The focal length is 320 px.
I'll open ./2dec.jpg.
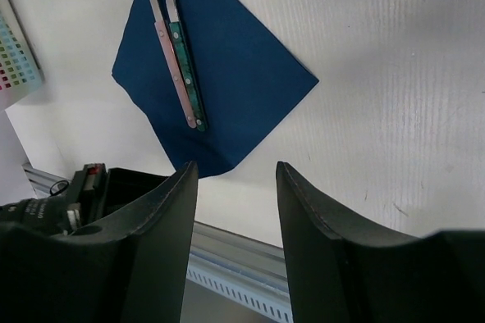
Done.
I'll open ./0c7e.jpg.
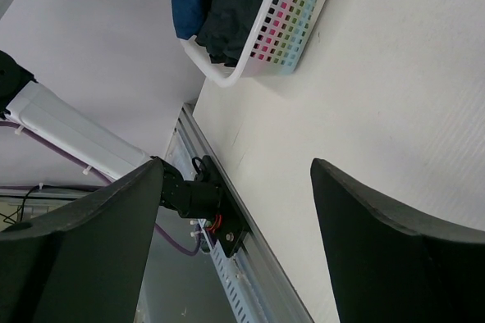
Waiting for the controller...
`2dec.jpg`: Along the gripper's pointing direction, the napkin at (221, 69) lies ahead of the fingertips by 157 mm.
